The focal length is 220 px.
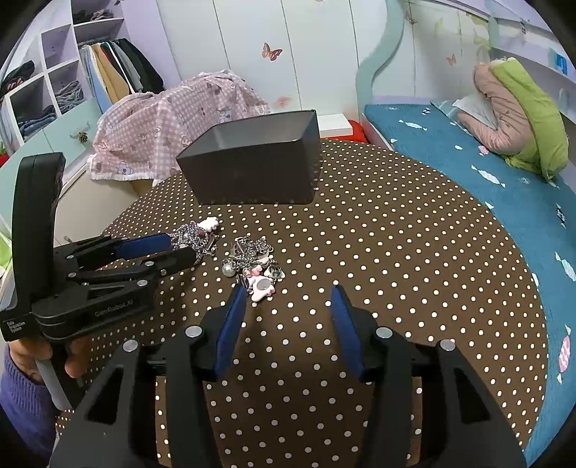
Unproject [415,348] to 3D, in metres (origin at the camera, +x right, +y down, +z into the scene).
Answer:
(0.049, 0.043, 0.067)

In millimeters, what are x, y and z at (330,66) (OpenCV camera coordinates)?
(265, -1034, 1062)

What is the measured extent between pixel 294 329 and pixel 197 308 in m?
0.080

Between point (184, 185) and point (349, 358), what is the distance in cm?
31.9

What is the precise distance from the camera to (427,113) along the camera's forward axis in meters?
1.026

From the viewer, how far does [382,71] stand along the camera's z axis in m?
1.019

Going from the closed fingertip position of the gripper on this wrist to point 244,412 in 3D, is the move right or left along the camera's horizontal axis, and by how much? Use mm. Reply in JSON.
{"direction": "left", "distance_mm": 27}

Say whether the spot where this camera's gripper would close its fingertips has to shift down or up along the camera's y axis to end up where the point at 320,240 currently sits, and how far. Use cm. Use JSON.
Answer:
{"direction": "up", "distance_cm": 3.2}

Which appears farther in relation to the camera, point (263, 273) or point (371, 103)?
point (371, 103)

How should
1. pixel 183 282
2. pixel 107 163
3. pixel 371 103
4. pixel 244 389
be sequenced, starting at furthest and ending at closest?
pixel 371 103 > pixel 107 163 > pixel 183 282 > pixel 244 389

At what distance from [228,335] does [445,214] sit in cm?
20.5

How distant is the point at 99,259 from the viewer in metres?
0.140

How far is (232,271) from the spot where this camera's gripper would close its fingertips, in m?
0.062

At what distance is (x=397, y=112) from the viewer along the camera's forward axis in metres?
1.071

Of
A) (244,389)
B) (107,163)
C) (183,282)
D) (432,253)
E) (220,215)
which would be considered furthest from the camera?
(107,163)

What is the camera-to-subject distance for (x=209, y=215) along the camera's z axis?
0.788 ft

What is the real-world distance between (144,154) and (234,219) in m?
0.842

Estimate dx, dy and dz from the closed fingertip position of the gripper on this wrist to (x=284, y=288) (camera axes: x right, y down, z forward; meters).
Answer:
(-0.003, 0.002, 0.030)

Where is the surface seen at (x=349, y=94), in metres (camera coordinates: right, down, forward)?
(0.401, -0.904, 1.190)

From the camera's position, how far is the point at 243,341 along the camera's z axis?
0.136m

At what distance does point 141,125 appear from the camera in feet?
2.153

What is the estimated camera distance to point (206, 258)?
195 millimetres

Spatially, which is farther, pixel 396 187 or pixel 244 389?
pixel 396 187

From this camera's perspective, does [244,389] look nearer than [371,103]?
Yes

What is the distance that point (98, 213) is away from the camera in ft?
2.321

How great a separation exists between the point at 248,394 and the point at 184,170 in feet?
0.728
